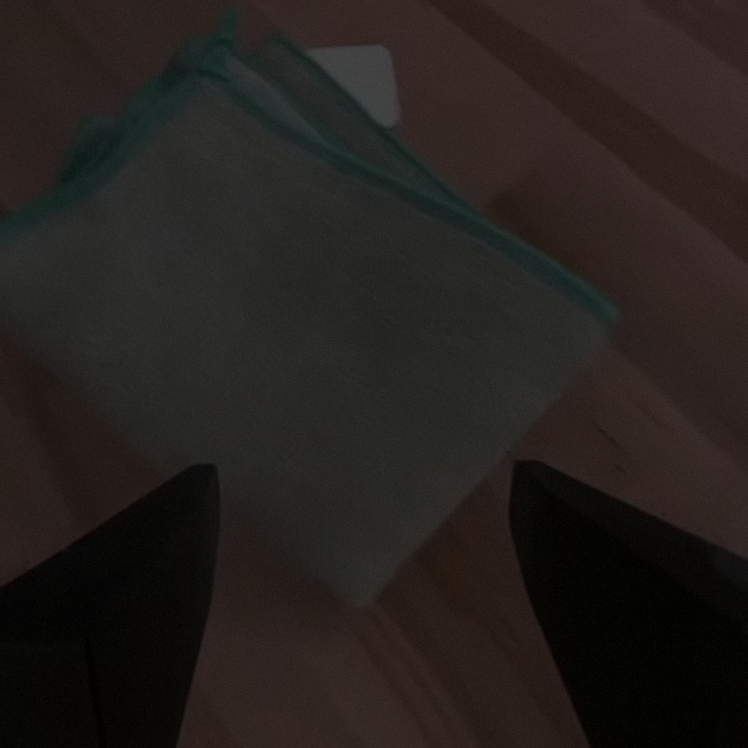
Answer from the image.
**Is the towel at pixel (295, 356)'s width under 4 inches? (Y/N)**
N

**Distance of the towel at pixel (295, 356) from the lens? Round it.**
roughly 9 inches

